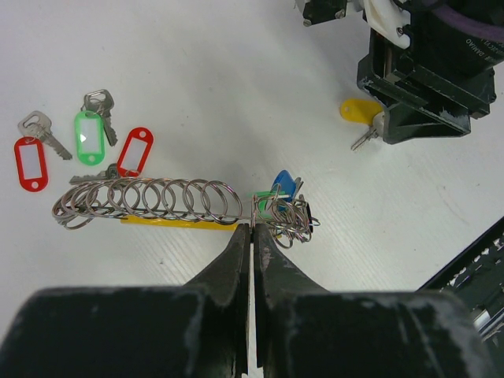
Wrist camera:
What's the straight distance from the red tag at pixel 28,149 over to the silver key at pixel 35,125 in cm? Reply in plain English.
It comes to 2.2 cm.
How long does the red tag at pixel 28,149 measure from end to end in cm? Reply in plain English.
Around 4.9 cm, longest side.
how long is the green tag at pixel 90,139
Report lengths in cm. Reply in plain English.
It measures roughly 4.9 cm.
